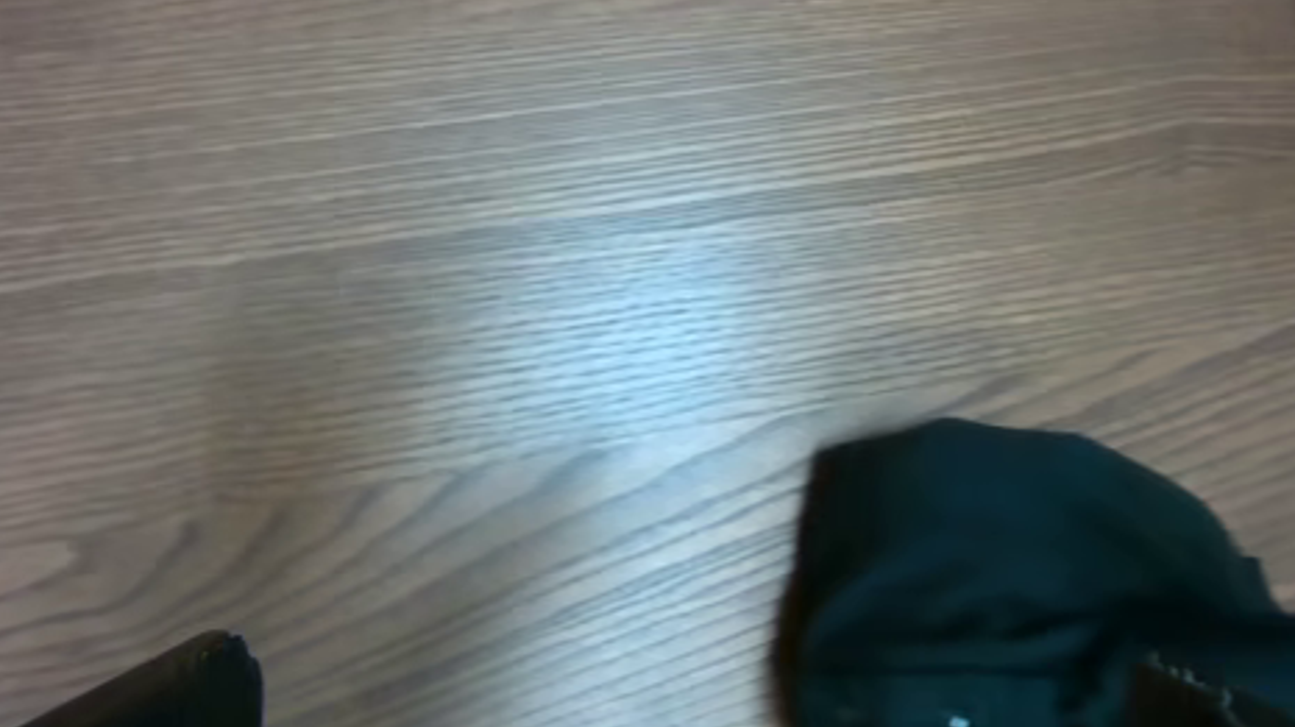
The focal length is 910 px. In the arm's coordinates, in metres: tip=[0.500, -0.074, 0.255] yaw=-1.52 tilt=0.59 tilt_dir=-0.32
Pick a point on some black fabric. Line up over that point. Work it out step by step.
Black fabric: at (1015, 566)
Going straight down, the gripper lands at: (531, 511)
Offset right in the image ~ 0.177 m
Offset up in the image ~ -0.019 m
Image right, in the arm's axes = (cos(yaw), sin(yaw)) = (cos(-1.52), sin(-1.52)) = (0.051, -0.999)
Image up, in the arm's axes = (-sin(yaw), cos(yaw)) = (0.999, 0.051)
Move = offset right * image right + offset up * image up = 0.177 * (0.051, -0.999) + (-0.019) * (0.999, 0.051) = (-0.010, -0.178) m
Goal = tip + move = (0.500, -0.074) + (-0.010, -0.178) = (0.490, -0.252) m
Distance to move = sqrt((-0.010)**2 + (-0.178)**2) = 0.178 m
Lined up to begin with (within 0.02 m)? 0.178 >= 0.02, so no
